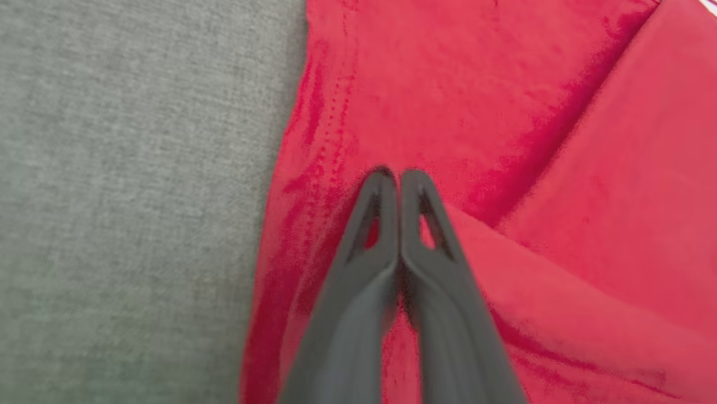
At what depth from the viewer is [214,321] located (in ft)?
0.378

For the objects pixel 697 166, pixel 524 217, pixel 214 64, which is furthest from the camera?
pixel 697 166

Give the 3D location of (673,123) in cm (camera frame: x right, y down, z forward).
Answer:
(15.2, -3.7, 22.1)

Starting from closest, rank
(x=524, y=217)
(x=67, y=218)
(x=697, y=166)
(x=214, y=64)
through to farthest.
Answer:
(x=67, y=218), (x=214, y=64), (x=524, y=217), (x=697, y=166)

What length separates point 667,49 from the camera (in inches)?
9.19

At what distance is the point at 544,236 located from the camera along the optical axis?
0.163 meters

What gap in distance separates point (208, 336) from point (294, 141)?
0.167 feet

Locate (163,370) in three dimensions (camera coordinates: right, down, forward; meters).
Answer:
(-0.040, 0.034, 0.109)

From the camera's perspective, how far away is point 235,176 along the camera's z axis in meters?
0.126

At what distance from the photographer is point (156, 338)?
4.32 inches

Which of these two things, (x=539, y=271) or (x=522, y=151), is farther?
(x=522, y=151)

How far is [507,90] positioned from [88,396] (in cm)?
15.5

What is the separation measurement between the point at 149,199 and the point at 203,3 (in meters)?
0.058

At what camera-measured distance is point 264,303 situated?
11.8 cm

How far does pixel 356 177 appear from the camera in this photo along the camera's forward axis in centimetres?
13.7

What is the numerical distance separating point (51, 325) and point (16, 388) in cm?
1.2

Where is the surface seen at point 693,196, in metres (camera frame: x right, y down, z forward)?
(0.153, -0.002, 0.210)

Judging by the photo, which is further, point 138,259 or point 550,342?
point 550,342

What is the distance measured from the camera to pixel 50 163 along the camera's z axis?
111mm

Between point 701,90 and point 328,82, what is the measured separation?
217 millimetres

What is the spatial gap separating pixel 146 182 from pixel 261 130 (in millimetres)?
31

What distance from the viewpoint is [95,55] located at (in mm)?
121

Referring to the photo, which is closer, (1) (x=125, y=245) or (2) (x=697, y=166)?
(1) (x=125, y=245)
